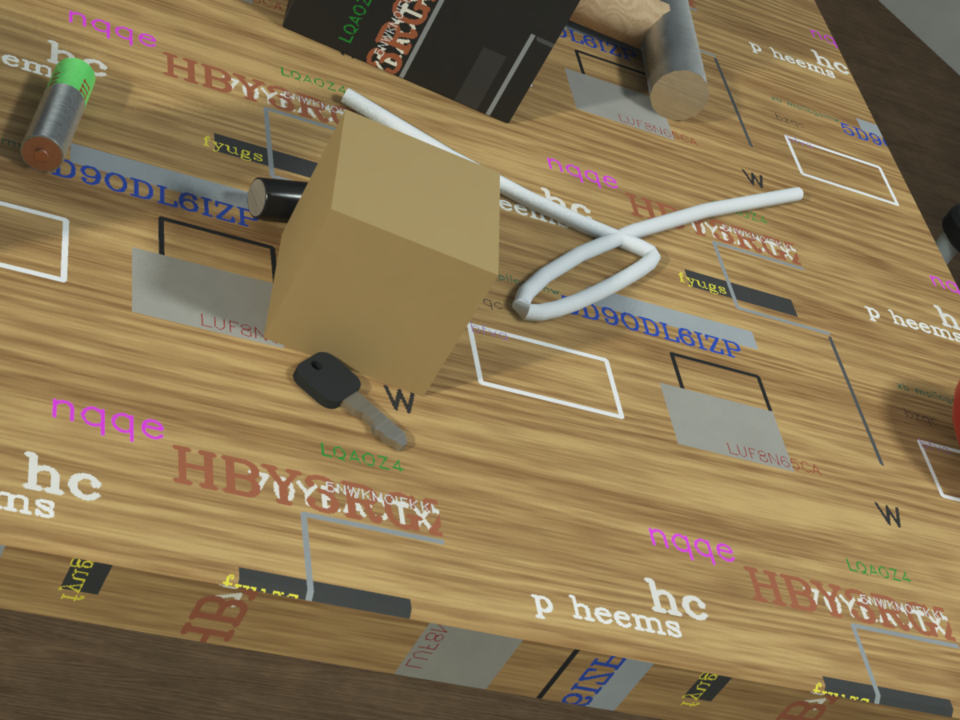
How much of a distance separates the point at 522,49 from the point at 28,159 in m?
0.223

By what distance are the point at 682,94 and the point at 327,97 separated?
18.6cm

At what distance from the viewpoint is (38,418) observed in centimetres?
49.8

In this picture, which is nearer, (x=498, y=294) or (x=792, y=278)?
(x=498, y=294)

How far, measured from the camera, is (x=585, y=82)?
790 millimetres

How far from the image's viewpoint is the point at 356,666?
0.523 meters

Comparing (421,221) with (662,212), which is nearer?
(421,221)

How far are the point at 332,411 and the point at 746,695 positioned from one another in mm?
161

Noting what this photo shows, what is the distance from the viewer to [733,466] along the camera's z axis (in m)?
0.633

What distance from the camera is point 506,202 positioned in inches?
27.14

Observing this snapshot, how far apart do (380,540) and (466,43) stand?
0.850 feet

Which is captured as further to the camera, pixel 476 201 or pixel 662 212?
pixel 662 212

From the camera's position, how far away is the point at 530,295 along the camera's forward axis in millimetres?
641

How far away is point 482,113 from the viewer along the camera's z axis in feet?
2.395

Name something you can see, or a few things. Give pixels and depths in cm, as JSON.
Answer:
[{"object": "key", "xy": [344, 393], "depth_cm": 55.9}, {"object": "battery", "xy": [58, 115], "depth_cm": 57.6}]

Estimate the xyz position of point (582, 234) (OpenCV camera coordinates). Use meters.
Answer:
(0.041, -0.050, 0.698)

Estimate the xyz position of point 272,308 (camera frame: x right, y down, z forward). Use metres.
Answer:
(-0.068, -0.017, 0.571)

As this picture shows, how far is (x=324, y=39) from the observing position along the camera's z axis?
2.326ft
